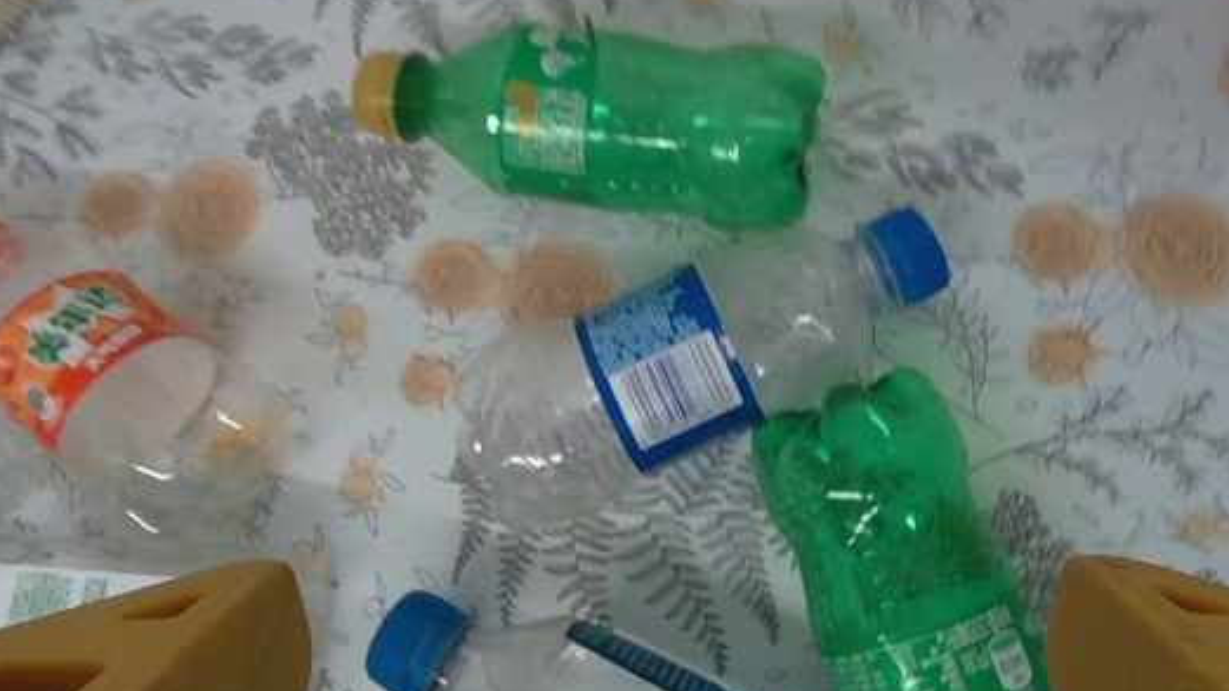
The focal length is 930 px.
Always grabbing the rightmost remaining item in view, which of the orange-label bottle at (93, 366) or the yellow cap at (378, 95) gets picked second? the orange-label bottle
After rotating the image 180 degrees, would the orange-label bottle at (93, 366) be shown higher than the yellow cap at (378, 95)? yes
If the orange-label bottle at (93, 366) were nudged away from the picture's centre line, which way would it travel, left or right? left
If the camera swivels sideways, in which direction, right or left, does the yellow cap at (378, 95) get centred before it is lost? left
